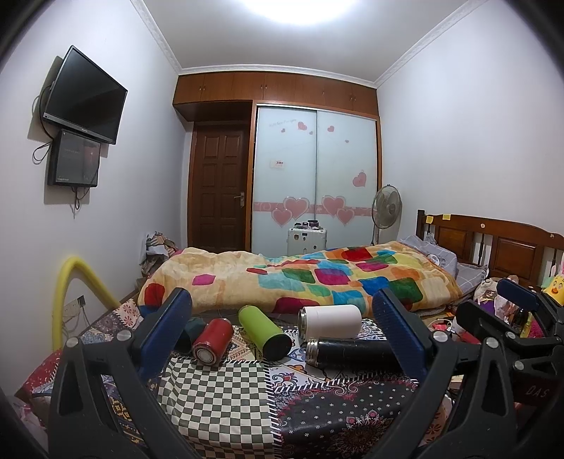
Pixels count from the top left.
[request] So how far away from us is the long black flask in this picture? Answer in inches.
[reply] 12.9 inches
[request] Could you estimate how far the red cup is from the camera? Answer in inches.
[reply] 14.1 inches
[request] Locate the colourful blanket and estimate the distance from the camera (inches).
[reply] (299, 278), 36.3 inches
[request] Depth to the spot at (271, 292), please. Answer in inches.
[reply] 29.4 inches
